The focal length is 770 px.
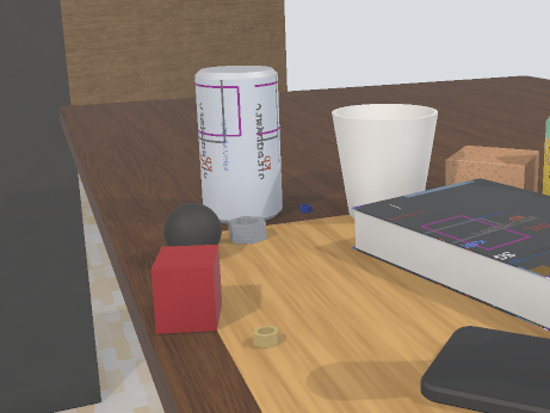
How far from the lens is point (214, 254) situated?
1.461 feet

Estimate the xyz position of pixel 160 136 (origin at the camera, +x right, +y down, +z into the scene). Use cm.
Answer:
(-14.6, -9.0, 100.8)

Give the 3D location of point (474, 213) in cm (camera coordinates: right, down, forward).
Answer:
(13.8, 0.5, 52.3)

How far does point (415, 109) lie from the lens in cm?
64.2

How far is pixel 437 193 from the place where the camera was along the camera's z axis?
574 mm

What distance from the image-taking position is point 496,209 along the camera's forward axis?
52.8 centimetres

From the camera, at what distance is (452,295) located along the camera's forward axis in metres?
0.47

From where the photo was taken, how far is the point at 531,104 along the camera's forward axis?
1177 millimetres

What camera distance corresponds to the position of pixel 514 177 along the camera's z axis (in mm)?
616

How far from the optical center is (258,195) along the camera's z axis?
2.042ft

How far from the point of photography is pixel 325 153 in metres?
0.88

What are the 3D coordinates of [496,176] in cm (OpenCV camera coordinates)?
(18.4, -2.5, 62.3)
